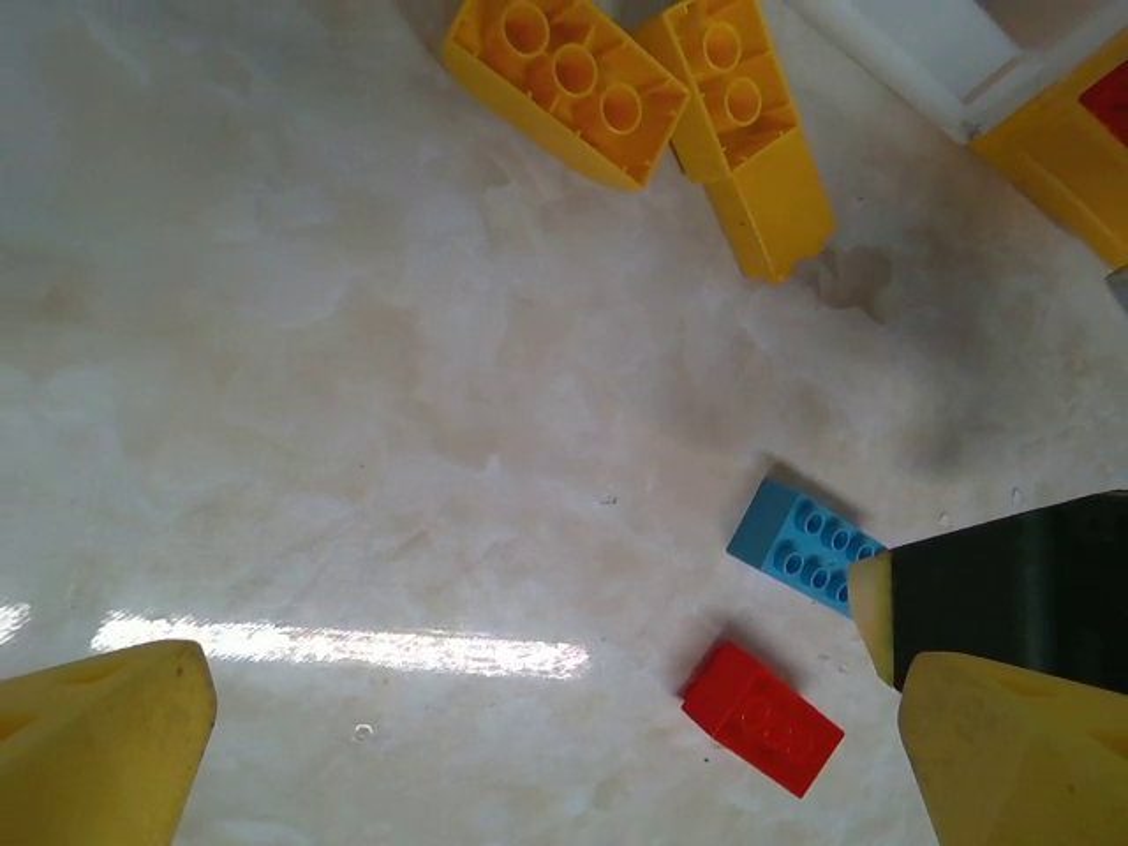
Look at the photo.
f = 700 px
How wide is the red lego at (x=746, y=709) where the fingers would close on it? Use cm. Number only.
3
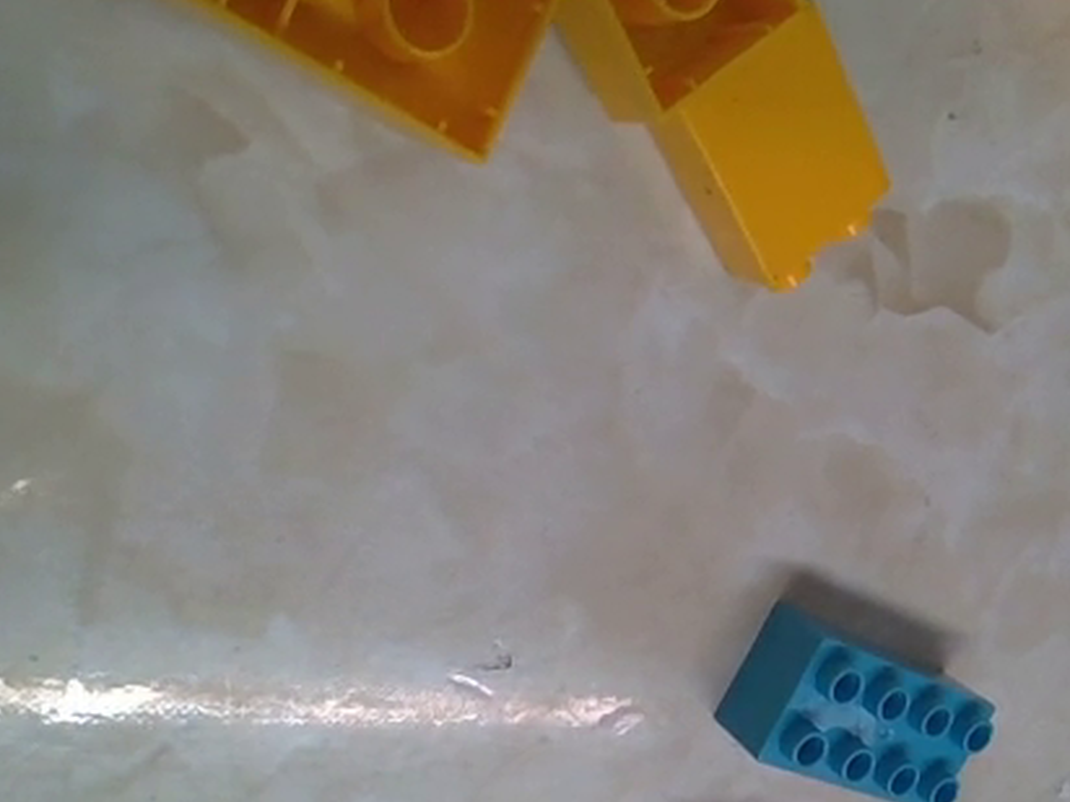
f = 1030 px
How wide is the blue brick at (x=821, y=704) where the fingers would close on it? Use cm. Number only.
3
